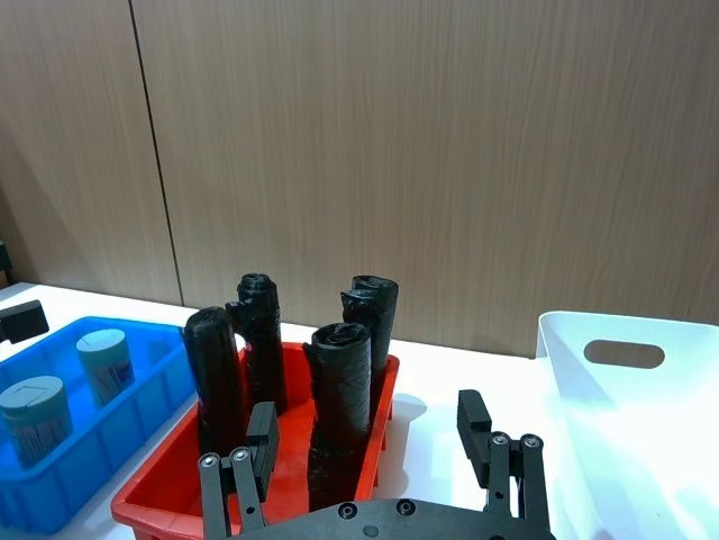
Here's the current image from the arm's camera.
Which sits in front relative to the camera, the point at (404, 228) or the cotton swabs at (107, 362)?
The closer one is the cotton swabs at (107, 362).
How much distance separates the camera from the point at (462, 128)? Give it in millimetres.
Maybe 533 mm.
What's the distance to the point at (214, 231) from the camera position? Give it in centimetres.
I'd estimate 69.7 cm.
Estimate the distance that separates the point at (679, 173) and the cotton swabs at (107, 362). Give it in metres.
0.662 m
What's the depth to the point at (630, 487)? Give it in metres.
Estimated at 0.409 m.
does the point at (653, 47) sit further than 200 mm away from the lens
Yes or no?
yes
